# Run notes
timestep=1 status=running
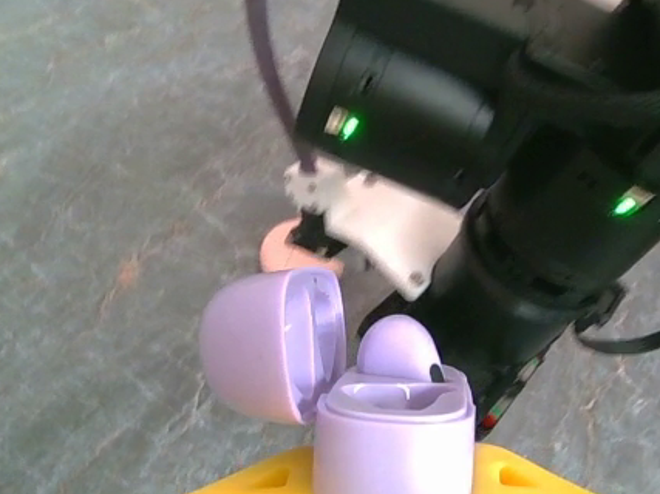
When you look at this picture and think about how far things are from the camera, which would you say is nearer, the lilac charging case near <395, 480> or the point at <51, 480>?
Measured from the camera, the closer of the lilac charging case near <395, 480> and the point at <51, 480> is the lilac charging case near <395, 480>.
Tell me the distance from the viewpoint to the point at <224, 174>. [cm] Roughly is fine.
In this image, the depth of the point at <224, 174> is roughly 41 centimetres.
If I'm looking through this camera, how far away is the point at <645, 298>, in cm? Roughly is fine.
The range from the camera to the point at <645, 298> is 43 centimetres.
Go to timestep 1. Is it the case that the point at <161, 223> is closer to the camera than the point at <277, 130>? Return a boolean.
true
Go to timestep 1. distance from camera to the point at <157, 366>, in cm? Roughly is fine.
Looking through the camera, the point at <157, 366> is about 31 centimetres away.
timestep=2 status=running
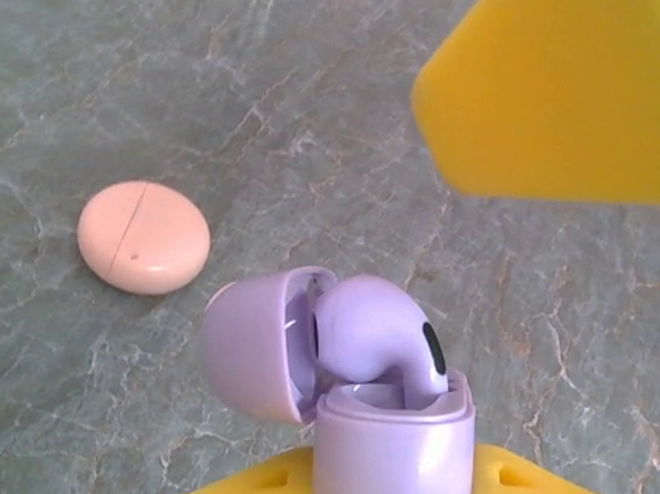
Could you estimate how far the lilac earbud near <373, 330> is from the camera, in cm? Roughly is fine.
From where the picture was taken, the lilac earbud near <373, 330> is about 7 centimetres away.
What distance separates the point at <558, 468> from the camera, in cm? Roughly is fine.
The camera is separated from the point at <558, 468> by 27 centimetres.
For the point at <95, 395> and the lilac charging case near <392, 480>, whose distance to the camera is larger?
Out of the point at <95, 395> and the lilac charging case near <392, 480>, the one further from the camera is the point at <95, 395>.
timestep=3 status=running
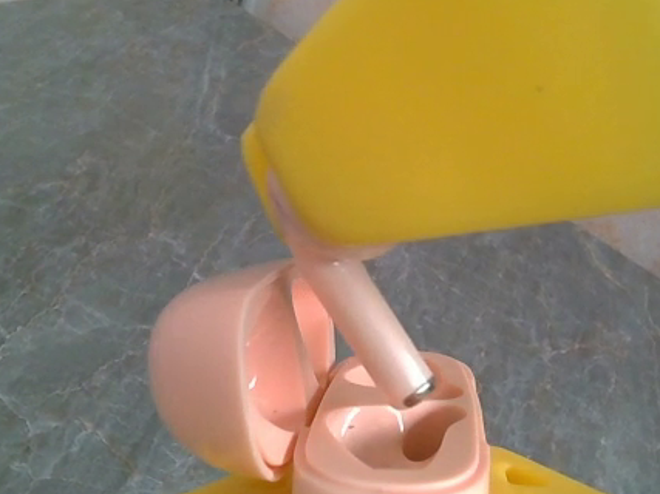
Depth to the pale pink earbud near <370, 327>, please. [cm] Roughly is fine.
The camera sees the pale pink earbud near <370, 327> at a depth of 7 centimetres.
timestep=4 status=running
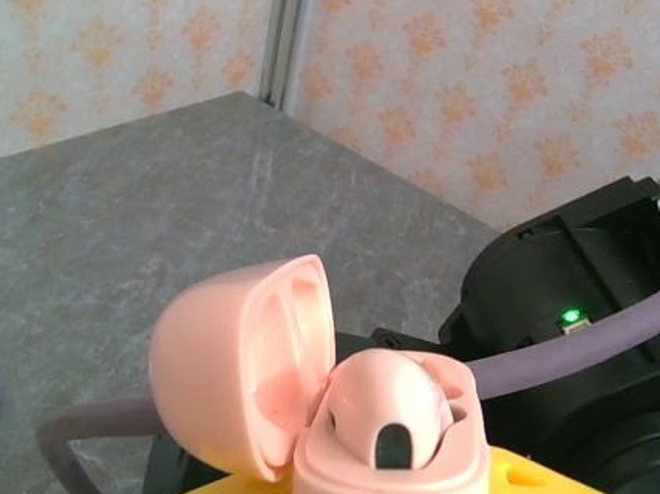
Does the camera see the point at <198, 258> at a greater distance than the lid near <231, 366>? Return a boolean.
true
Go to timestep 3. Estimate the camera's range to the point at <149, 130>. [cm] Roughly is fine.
The camera sees the point at <149, 130> at a depth of 51 centimetres.
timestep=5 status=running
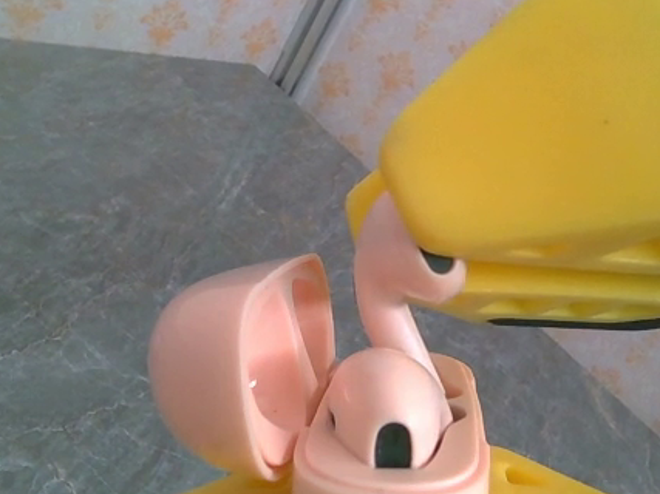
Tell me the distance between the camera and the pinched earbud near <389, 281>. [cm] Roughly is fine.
The picture puts the pinched earbud near <389, 281> at a depth of 7 centimetres.
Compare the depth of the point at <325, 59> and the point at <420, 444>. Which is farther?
Given the point at <325, 59> and the point at <420, 444>, the farther one from the lens is the point at <325, 59>.
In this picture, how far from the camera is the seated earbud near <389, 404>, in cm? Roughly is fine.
The camera's distance to the seated earbud near <389, 404> comes out to 6 centimetres.
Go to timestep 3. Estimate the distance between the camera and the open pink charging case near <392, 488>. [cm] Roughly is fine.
Along the camera's viewing axis, the open pink charging case near <392, 488> is 5 centimetres out.
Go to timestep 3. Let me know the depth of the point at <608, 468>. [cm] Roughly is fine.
The distance between the lens and the point at <608, 468> is 40 centimetres.
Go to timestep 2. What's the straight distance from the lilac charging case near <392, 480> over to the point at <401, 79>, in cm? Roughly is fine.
In the real scene, the lilac charging case near <392, 480> and the point at <401, 79> are separated by 40 centimetres, point to point.
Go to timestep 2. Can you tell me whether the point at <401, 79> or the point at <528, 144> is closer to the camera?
The nearer to the camera, of the point at <401, 79> and the point at <528, 144>, is the point at <528, 144>.
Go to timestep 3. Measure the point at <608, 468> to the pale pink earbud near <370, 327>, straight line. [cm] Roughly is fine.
The pale pink earbud near <370, 327> lies at a distance from the point at <608, 468> of about 41 centimetres.
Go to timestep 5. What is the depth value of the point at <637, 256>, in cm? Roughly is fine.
From the look of it, the point at <637, 256> is 7 centimetres from the camera.
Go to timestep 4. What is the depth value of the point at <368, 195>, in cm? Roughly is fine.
The estimated depth of the point at <368, 195> from the camera is 72 centimetres.
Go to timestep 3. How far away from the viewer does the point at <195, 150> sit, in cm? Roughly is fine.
The depth at the point at <195, 150> is 51 centimetres.
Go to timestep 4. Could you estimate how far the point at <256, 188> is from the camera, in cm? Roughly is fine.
In camera coordinates, the point at <256, 188> has a depth of 68 centimetres.
